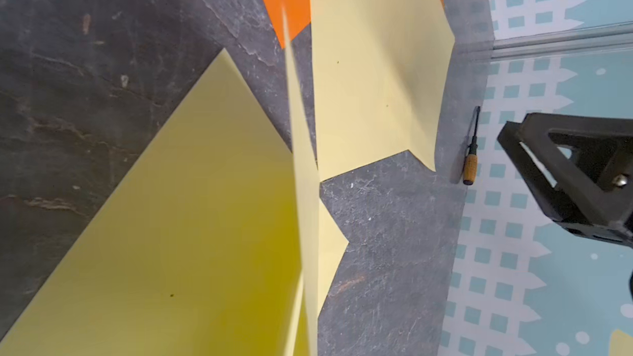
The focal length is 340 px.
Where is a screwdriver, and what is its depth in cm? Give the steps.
Position in the image: (472, 145)
Edges: (469, 185), (475, 107)
Span in the image = sqrt((475 - 469)^2 + (185 - 107)^2) = 78 px
Real span ≈ 15.6 cm
Distance from the camera = focal length * real span / span in the image = 340 * 15.6 / 78 = 68.0 cm
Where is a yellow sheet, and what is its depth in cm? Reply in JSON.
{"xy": [380, 28], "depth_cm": 31.8}
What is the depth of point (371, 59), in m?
0.312
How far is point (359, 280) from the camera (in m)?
0.347
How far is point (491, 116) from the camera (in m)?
0.795
